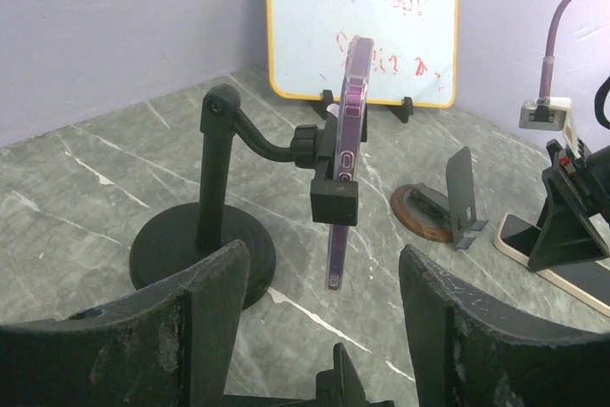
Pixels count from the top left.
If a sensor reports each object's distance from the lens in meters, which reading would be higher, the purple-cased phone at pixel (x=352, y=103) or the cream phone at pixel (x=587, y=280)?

the cream phone

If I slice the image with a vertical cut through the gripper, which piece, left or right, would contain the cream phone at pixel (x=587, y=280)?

right

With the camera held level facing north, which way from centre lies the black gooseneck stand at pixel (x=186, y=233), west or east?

west

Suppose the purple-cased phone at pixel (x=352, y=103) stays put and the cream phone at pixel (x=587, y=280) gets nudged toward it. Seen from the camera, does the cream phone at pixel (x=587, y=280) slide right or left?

left

